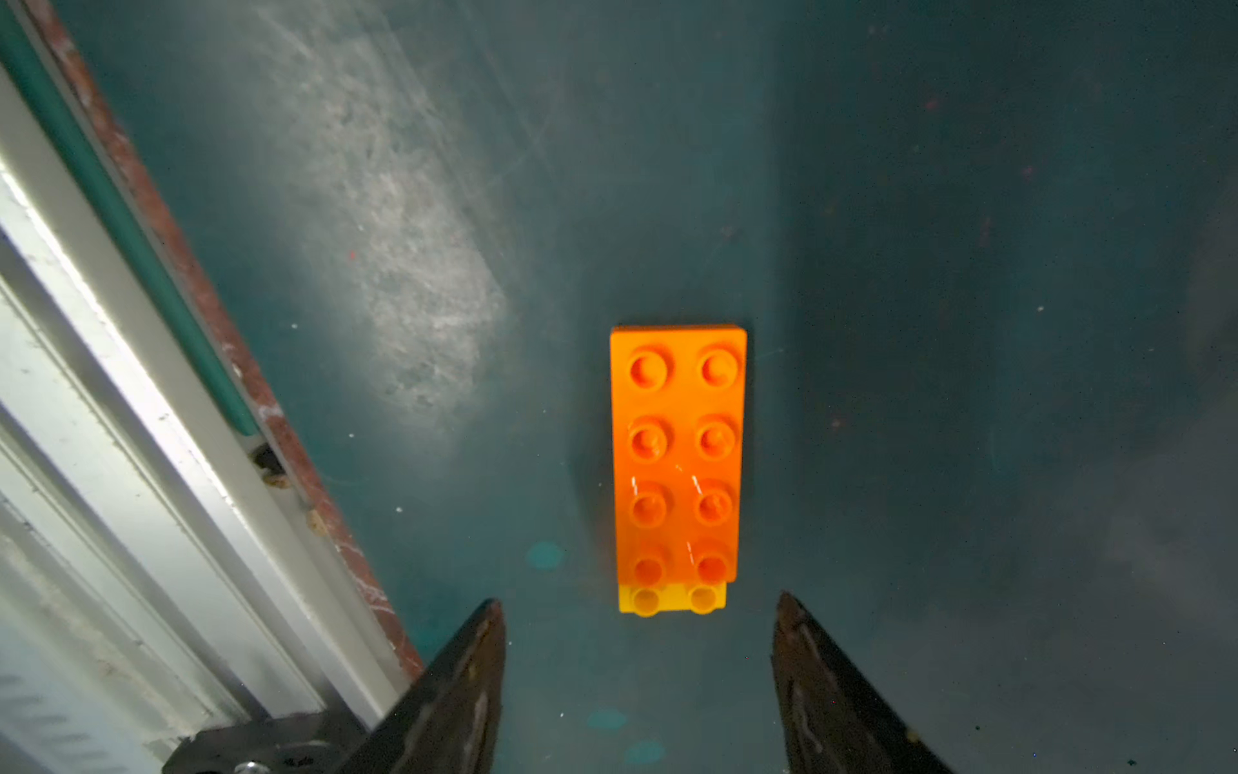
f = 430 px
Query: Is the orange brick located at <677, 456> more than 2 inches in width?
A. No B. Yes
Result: A
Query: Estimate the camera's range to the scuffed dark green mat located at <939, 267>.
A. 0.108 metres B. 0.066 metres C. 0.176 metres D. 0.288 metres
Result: A
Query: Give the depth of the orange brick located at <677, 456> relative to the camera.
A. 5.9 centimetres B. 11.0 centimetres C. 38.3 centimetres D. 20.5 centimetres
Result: B
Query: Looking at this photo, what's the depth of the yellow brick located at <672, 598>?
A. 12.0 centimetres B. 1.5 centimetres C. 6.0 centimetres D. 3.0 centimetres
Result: A
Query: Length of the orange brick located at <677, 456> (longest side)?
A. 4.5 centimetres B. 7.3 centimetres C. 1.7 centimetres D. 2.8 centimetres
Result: B
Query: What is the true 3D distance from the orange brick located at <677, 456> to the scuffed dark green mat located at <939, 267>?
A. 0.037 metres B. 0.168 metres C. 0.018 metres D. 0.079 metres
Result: D
